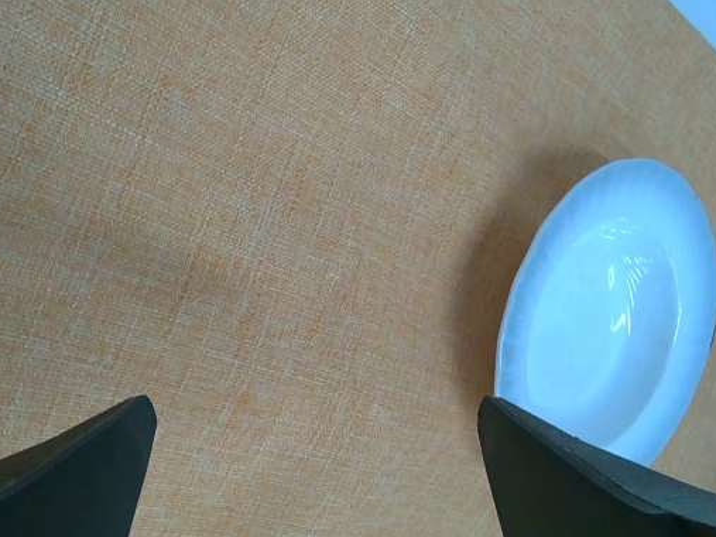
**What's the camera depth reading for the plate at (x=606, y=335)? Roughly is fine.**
357 millimetres, roughly.

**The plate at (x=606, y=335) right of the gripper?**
yes

